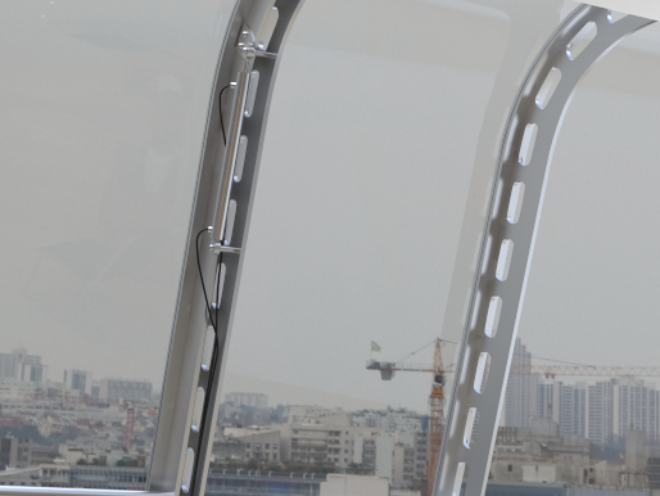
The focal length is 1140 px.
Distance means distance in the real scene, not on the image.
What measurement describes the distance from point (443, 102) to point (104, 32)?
1.76 m

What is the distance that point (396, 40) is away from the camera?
17.9 feet

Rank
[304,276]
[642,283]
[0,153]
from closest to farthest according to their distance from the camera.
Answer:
1. [0,153]
2. [304,276]
3. [642,283]

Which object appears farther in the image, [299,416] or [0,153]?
[299,416]

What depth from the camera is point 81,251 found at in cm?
505

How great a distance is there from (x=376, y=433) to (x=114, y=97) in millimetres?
2208

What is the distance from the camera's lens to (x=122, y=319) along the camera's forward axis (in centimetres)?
519

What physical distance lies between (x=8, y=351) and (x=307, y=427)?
5.18 feet

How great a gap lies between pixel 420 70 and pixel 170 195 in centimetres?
138

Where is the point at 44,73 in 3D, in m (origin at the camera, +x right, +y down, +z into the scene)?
(-1.24, -0.76, 4.86)

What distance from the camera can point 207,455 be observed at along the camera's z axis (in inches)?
202

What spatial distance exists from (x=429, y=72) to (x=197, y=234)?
1.40 metres

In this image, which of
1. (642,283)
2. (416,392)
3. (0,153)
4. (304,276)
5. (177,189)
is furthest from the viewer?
(642,283)

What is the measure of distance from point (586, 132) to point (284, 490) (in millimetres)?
2436

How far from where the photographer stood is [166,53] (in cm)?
507

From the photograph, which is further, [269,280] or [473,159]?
[473,159]

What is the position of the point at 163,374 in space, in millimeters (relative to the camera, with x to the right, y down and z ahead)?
(-785, 598, 5327)

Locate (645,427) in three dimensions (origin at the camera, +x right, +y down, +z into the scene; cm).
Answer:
(178, 102, 669)

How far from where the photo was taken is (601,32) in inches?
216

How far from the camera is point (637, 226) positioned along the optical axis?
21.1 feet

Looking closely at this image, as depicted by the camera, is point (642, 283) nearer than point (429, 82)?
No

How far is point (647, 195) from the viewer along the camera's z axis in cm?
643

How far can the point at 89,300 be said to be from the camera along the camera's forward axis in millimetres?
5105
